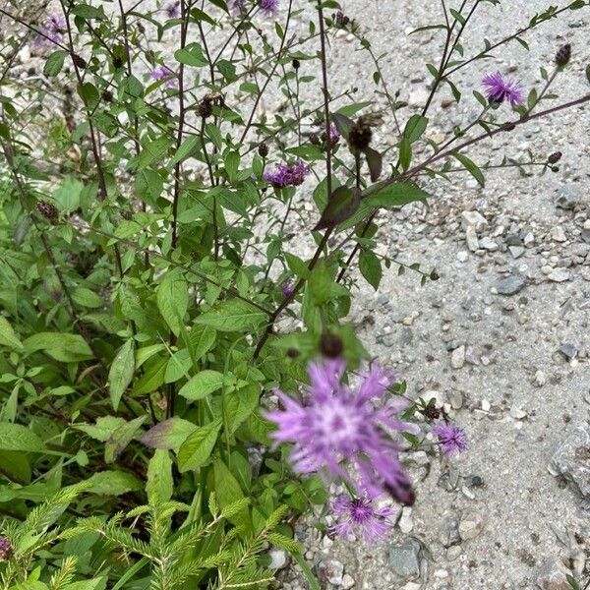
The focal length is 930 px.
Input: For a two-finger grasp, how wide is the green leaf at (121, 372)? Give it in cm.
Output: Roughly 1.9 centimetres.
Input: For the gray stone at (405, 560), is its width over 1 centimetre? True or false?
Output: True.
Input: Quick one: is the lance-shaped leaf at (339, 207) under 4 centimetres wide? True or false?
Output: True.
